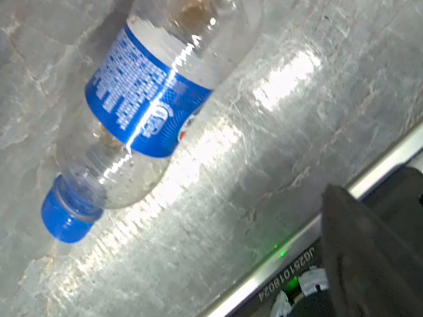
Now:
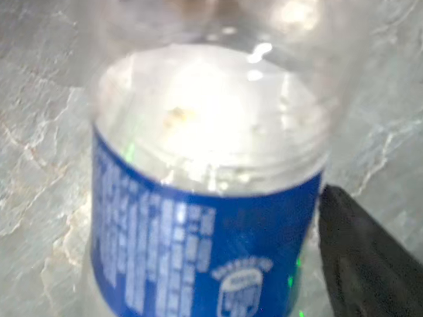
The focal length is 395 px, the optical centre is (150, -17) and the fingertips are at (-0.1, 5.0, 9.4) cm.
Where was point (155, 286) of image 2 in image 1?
[123, 99]
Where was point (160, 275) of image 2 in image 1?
[129, 95]
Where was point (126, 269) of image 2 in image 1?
[112, 90]
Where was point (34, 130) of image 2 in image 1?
[44, 71]
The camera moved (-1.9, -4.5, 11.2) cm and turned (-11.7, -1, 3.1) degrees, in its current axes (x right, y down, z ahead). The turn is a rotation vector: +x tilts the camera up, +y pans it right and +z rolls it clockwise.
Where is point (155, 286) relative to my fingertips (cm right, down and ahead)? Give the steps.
In image 1: (123, 99)
Lens distortion: small
With the camera's turn undone = (123, 99) rotated by (11.7, 1, -3.1) degrees = (135, 16)
Shift in y = 16 − 286 = -270 px
Pixels from centre = 16 − (-17) = 33 px
Depth = (focal length × move down − pixels from centre × move ahead) ÷ shift = (395 × (-4.5) − 33 × 11.2) ÷ (-270) = (-1777.5 − 369.6) ÷ (-270) = -2147.1 ÷ (-270) = 8.0 cm
Right of the camera ≈ 0.1 cm
Down from the camera ≈ 5.7 cm
From the fingertips = (right, down, depth) − fingertips = (0.1, 5.7, 8.0) − (-0.1, 5.0, 9.4) = (0.2, 0.7, -1.4) cm
Between the fingers? yes
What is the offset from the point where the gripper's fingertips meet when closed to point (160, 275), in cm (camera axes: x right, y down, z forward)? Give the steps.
In image 1: (129, 95)
Lens distortion: small
With the camera's turn undone = (129, 95) rotated by (11.7, 1, -3.1) degrees = (140, 12)
Shift in y = 12 − 275 = -263 px
Pixels from centre = 12 − (-17) = 29 px
Depth = (focal length × move down − pixels from centre × move ahead) ÷ shift = (395 × (-4.5) − 29 × 11.2) ÷ (-263) = (-1777.5 − 324.8) ÷ (-263) = -2102.3 ÷ (-263) = 8.0 cm
Right of the camera ≈ 0.2 cm
Down from the camera ≈ 5.5 cm
From the fingertips = (right, down, depth) − fingertips = (0.2, 5.5, 8.0) − (-0.1, 5.0, 9.4) = (0.3, 0.5, -1.4) cm
Between the fingers? yes
